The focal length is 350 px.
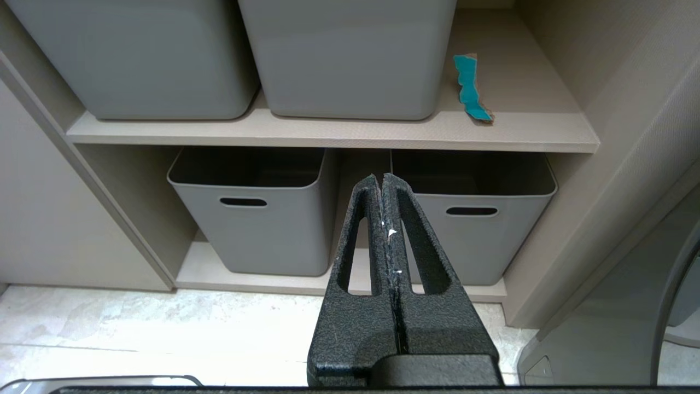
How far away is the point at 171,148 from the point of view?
2.453 ft

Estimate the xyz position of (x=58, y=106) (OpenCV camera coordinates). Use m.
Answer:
(-0.400, -0.124, 0.484)

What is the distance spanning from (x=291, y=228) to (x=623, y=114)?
1.694 ft

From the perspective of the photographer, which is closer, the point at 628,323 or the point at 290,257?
the point at 628,323

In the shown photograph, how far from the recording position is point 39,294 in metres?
0.836

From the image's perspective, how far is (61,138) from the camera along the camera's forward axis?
1.630 ft

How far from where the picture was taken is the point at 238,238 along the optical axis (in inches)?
27.28

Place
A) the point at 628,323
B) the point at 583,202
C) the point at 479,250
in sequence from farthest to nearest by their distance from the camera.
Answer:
the point at 479,250 > the point at 583,202 > the point at 628,323

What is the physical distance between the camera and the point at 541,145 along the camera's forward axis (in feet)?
1.507

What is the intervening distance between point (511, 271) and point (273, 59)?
61.1cm

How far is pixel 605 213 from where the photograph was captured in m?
0.471

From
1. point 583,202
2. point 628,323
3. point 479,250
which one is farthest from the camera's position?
point 479,250

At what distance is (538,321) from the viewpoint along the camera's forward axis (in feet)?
2.345

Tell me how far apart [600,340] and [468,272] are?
29.9cm

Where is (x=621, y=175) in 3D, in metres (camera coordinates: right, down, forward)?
(0.331, -0.026, 0.427)

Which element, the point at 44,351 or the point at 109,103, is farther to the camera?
the point at 44,351

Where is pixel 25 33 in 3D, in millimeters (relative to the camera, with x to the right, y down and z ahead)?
(-401, -202, 437)

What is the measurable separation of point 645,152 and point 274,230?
0.556 metres

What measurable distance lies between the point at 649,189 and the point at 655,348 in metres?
0.185

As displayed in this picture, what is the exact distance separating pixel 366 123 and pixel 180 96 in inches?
9.77

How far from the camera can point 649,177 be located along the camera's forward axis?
0.411m

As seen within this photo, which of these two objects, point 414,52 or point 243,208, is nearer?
point 414,52

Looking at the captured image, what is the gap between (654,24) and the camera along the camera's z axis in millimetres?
371
